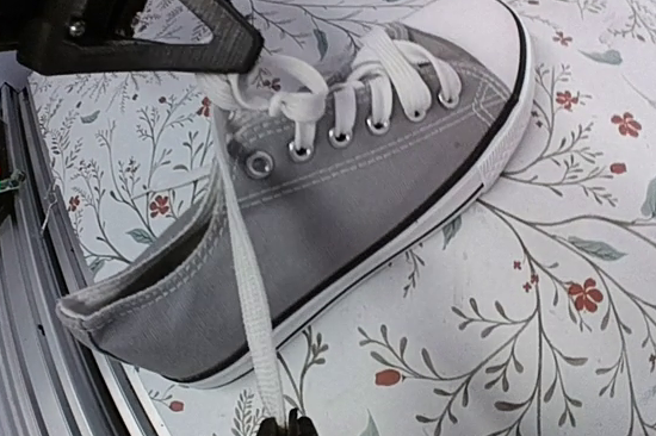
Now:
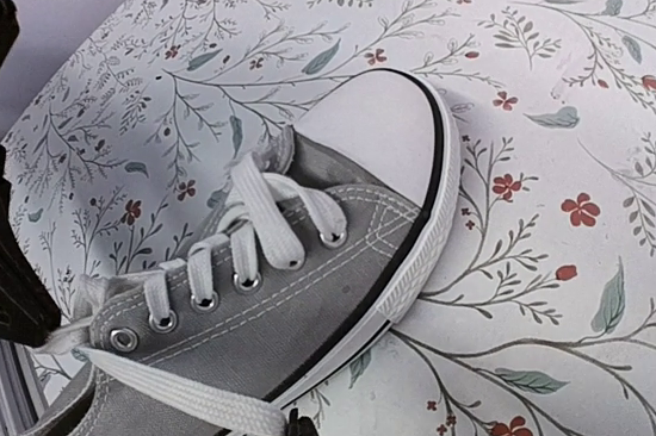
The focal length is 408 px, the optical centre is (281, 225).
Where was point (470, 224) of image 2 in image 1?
[539, 123]
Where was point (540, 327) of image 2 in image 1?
[601, 207]
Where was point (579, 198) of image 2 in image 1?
[624, 115]
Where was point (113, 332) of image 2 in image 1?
[251, 157]
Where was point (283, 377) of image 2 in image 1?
[398, 218]
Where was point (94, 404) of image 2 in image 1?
[207, 238]
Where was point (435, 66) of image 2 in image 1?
hidden
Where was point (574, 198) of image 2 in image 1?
[620, 115]
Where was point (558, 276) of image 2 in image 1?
[612, 170]
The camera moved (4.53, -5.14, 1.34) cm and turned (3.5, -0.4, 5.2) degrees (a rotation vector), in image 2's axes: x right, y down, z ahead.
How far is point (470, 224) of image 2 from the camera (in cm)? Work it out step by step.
Same point in image 1: (539, 123)
Lens distortion: too large to triangulate
Estimated depth ≈ 16.0 cm
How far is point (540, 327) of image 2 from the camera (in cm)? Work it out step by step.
Same point in image 1: (601, 207)
Lens distortion: too large to triangulate
Estimated depth ≈ 13.1 cm
